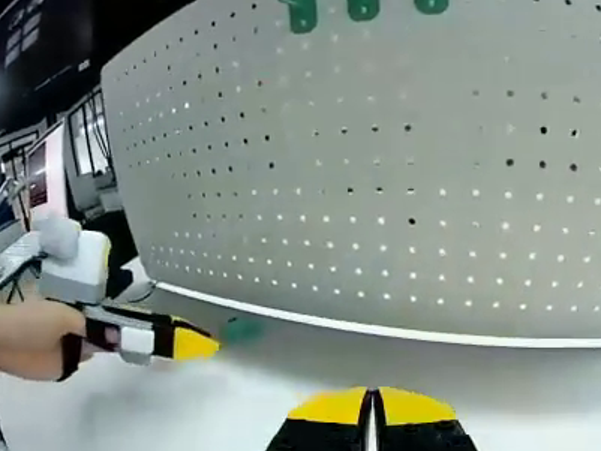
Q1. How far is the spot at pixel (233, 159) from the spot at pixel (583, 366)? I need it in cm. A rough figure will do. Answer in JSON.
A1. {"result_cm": 40}

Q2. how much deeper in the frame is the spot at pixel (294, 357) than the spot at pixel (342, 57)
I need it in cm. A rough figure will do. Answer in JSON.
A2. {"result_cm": 8}

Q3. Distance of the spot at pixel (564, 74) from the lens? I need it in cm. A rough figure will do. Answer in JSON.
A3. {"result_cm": 14}

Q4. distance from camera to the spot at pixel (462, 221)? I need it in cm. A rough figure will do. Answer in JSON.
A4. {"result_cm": 23}

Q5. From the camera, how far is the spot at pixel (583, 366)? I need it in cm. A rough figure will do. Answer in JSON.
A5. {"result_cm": 18}

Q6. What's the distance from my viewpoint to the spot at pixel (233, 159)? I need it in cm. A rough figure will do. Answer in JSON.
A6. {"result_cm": 31}

